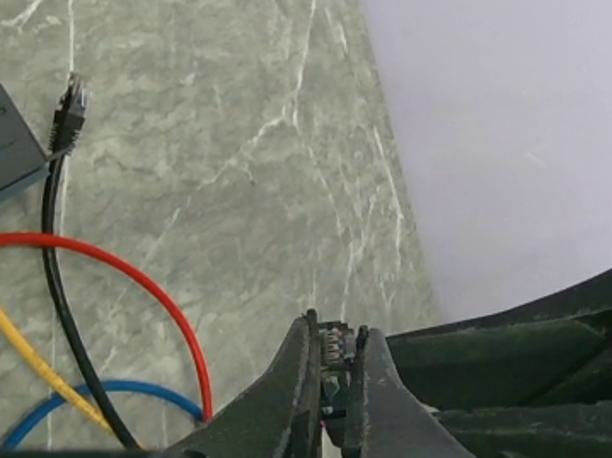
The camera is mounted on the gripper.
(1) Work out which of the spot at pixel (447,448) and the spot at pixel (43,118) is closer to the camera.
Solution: When the spot at pixel (447,448) and the spot at pixel (43,118) are compared by distance to the camera, the closer is the spot at pixel (447,448).
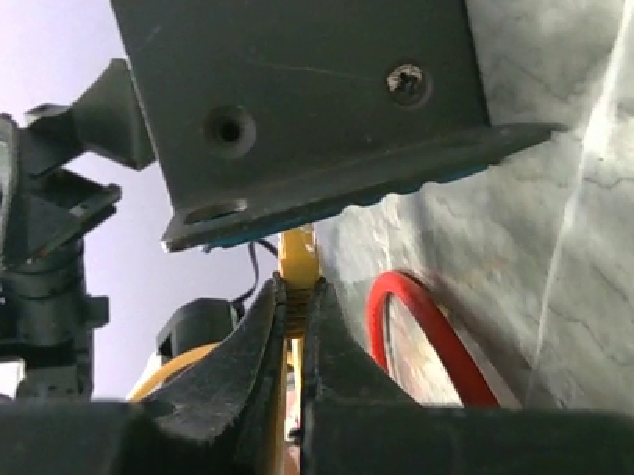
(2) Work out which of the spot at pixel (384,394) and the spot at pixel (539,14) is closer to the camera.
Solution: When the spot at pixel (384,394) and the spot at pixel (539,14) are compared by distance to the camera, the closer is the spot at pixel (539,14).
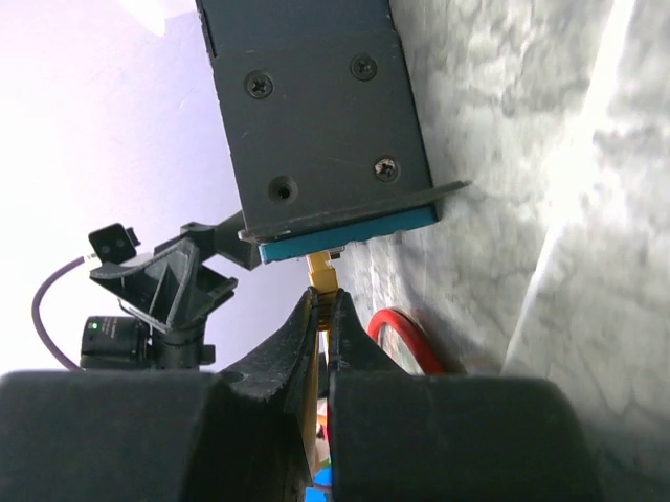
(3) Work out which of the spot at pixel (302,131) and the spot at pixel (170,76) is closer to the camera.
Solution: When the spot at pixel (302,131) and the spot at pixel (170,76) are compared by distance to the camera, the closer is the spot at pixel (302,131).
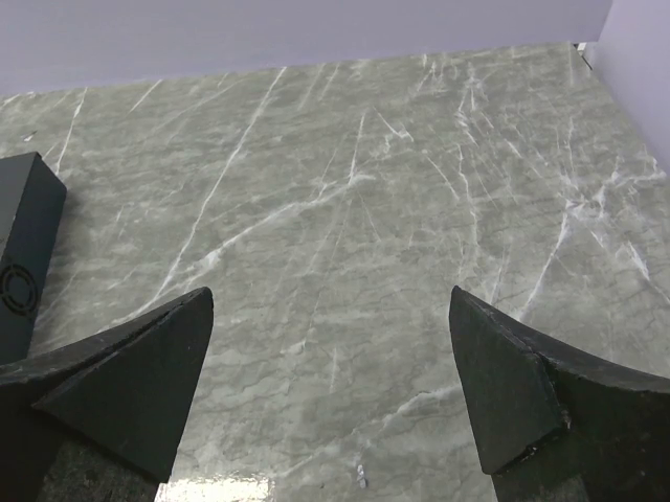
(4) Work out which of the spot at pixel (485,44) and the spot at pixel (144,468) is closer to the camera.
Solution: When the spot at pixel (485,44) and the spot at pixel (144,468) are compared by distance to the camera, the closer is the spot at pixel (144,468).
